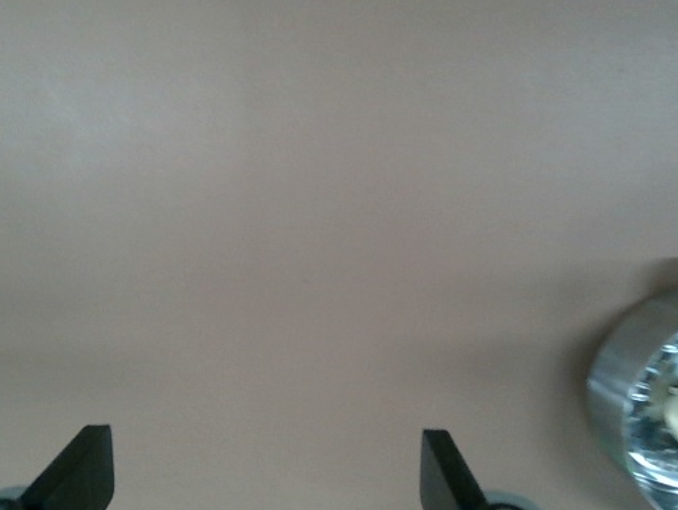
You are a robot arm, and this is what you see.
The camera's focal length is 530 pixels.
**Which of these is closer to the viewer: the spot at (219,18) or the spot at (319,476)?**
The spot at (219,18)

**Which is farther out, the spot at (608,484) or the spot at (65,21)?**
The spot at (608,484)

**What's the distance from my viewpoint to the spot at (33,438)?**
58.7 centimetres

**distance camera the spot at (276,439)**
58.8 centimetres

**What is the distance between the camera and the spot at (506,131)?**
53.7 centimetres

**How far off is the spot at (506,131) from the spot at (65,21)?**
46.1 centimetres

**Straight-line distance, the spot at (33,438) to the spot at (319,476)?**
33.5 centimetres

